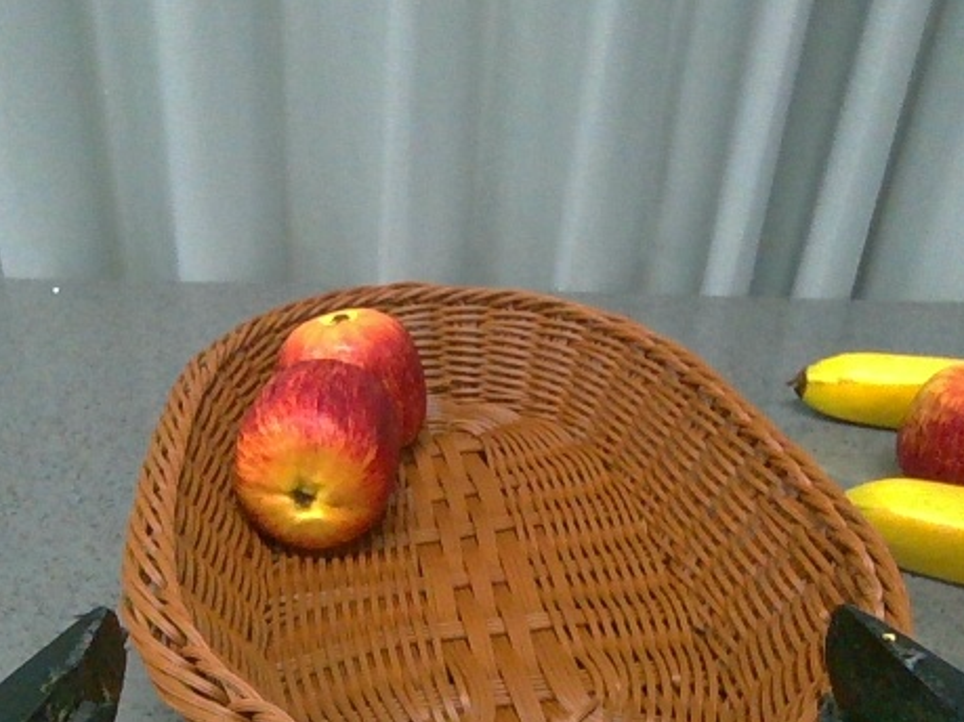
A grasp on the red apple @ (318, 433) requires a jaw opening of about 6 centimetres.
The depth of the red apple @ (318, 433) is 31 centimetres.
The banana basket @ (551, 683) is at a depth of 28 centimetres.
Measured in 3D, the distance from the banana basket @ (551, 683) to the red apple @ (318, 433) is 12 centimetres.
